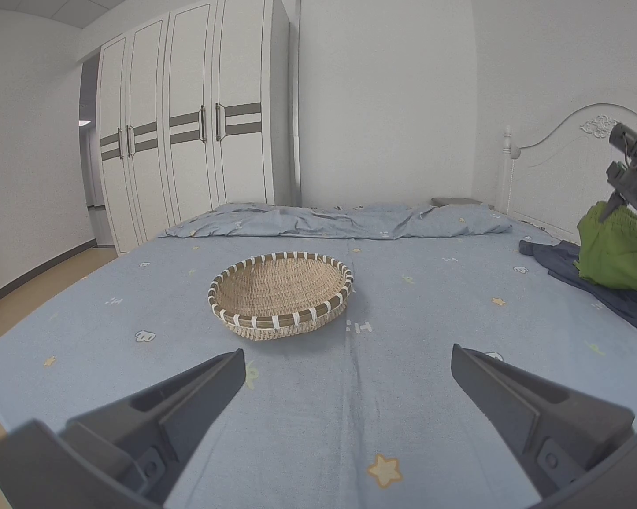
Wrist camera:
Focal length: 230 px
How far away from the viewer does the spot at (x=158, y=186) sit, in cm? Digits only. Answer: 143.7
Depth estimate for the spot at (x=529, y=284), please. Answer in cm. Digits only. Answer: 45.8
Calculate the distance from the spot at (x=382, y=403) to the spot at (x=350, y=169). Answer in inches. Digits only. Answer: 69.7
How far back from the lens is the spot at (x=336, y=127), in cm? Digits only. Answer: 166.7
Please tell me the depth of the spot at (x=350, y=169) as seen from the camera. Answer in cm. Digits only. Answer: 177.8
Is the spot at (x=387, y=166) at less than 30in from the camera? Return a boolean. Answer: False
